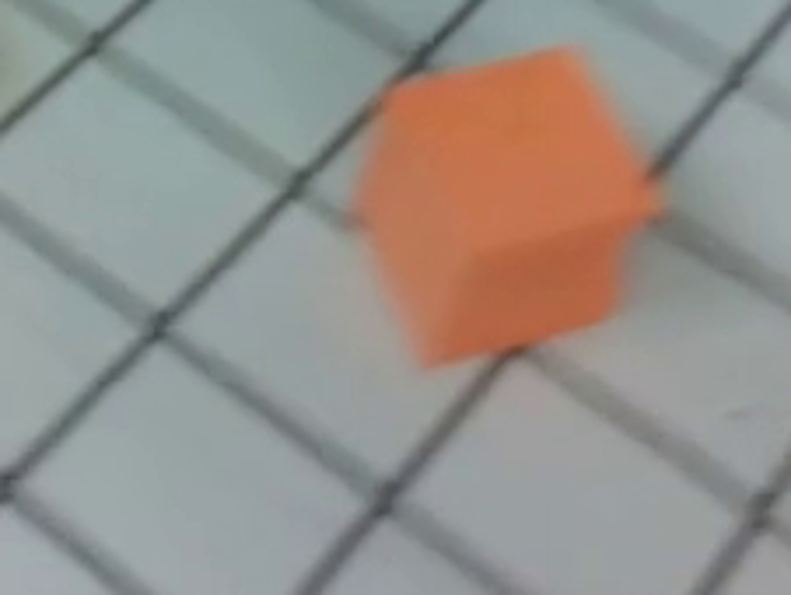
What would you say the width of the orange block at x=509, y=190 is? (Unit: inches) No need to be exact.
around 2 in

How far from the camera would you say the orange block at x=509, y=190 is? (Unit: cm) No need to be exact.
around 34 cm

